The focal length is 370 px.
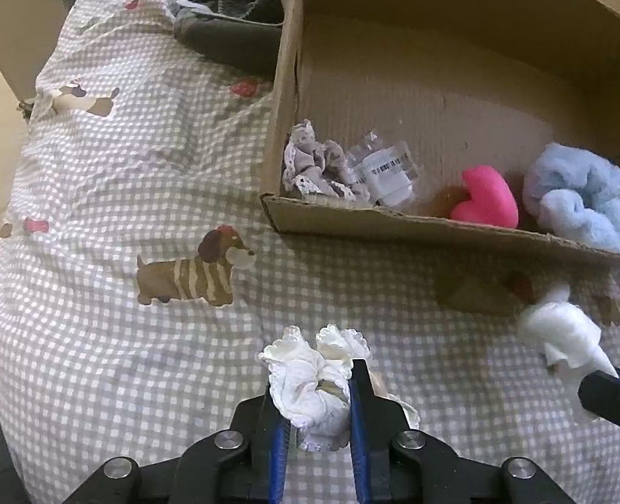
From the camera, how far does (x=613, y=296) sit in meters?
0.21

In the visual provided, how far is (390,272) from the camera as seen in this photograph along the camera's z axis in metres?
0.20

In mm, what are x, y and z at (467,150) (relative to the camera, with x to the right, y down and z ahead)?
(108, -71, 230)

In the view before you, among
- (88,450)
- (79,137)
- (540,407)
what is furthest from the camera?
(79,137)

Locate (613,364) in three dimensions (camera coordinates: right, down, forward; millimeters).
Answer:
(203, 71, 172)

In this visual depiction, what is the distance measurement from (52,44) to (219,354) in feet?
2.70

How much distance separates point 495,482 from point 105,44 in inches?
15.98

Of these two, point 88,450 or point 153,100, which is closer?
point 88,450

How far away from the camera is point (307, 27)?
0.23 metres

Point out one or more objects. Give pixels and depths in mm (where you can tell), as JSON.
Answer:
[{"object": "pink heart", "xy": [486, 199], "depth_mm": 194}, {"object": "knotted white cloth", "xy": [563, 333], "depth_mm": 130}, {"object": "dark garment", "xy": [234, 12]}, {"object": "bed cover", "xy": [133, 178], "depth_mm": 215}, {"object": "grey lace scrunchie", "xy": [317, 164]}, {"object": "cardboard box", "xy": [471, 238]}]

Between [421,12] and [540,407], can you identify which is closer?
[540,407]

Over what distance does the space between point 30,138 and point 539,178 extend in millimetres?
417

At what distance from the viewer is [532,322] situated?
0.14 m

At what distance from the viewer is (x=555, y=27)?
18.9 centimetres

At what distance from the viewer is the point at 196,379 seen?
164mm

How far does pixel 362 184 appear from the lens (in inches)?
8.45

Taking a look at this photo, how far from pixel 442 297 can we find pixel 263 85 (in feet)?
0.65

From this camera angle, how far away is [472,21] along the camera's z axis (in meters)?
0.21
